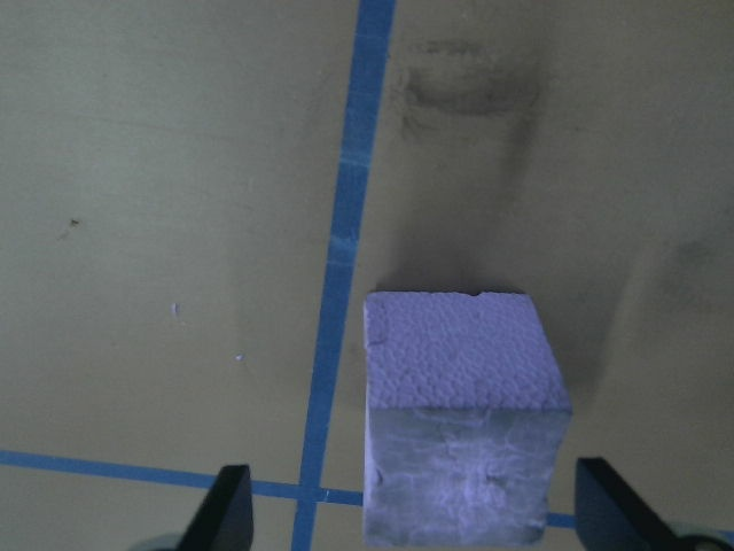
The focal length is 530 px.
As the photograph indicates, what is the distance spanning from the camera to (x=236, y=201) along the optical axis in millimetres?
175

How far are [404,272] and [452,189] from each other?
3.4cm

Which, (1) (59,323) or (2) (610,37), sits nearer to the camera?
(2) (610,37)

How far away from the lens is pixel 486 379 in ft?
0.49

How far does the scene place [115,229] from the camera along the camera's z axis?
182 millimetres

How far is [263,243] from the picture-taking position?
0.600ft

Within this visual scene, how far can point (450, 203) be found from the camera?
17.4cm

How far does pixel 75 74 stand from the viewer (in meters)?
0.16

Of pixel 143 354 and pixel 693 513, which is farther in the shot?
pixel 693 513

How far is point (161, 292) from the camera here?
19.4 cm

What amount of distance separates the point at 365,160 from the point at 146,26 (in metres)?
0.07

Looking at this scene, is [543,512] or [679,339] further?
[679,339]

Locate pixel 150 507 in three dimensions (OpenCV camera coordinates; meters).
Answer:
(-0.108, 0.114, 0.259)

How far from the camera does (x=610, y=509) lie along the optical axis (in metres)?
0.12

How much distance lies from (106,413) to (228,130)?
141 millimetres

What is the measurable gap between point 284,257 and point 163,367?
0.07m

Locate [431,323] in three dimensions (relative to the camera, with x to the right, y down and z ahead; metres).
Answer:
(0.020, 0.016, 0.173)
